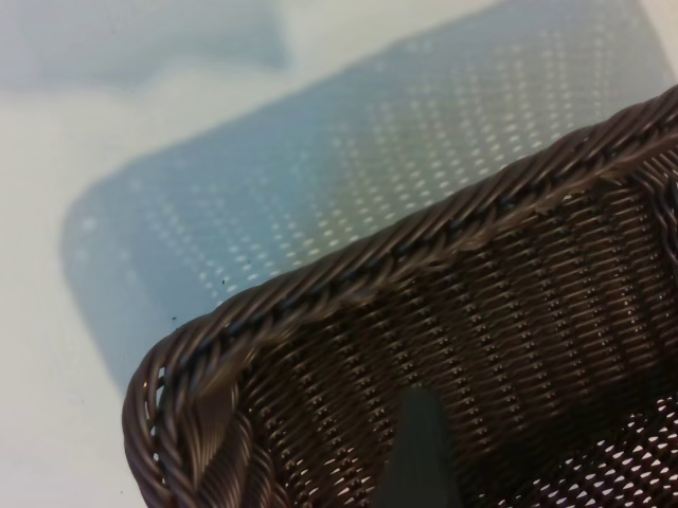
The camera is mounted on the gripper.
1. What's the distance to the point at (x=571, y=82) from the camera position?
26.1 centimeters
